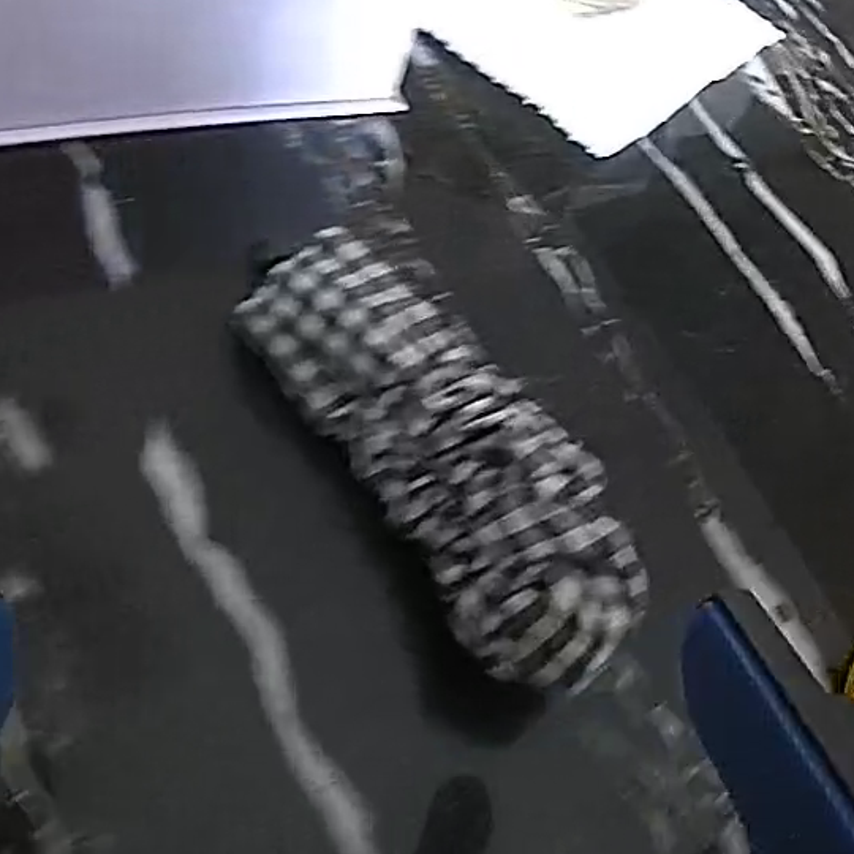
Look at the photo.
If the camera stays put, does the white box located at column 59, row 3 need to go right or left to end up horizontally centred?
Right.
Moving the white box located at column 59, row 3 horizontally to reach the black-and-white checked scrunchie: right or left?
Right.
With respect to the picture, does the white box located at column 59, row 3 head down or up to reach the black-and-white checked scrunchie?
Down.
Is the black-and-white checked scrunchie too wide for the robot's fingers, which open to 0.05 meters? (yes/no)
No.
